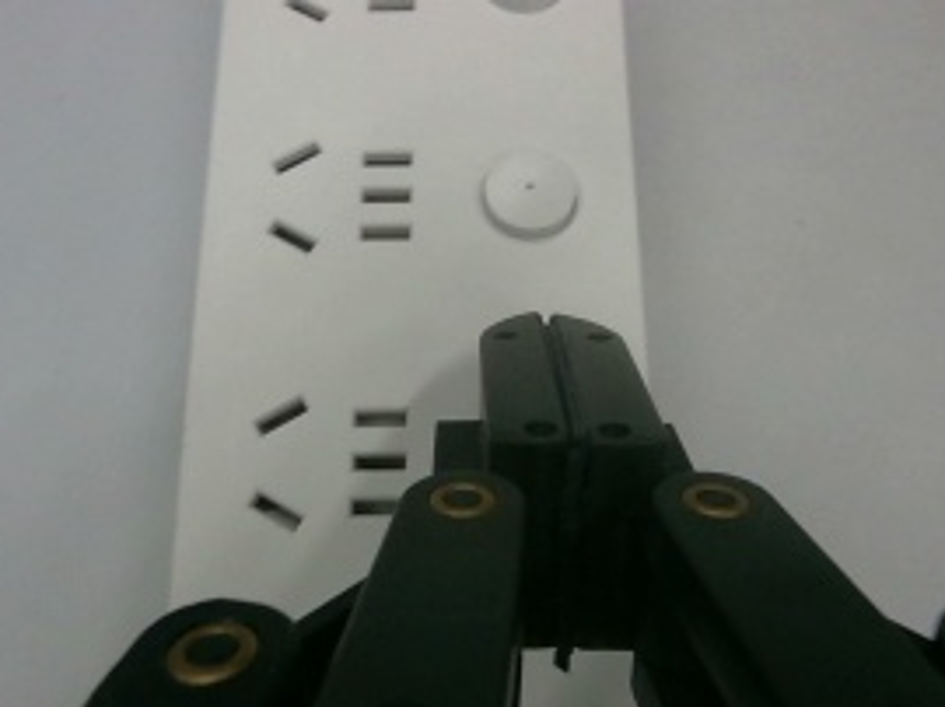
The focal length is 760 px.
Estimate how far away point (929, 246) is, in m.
0.151
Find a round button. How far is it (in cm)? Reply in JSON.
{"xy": [533, 190], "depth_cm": 11.8}
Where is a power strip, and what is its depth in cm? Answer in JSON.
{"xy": [425, 215], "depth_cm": 11.9}
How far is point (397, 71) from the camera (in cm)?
12.5
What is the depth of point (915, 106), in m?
0.158
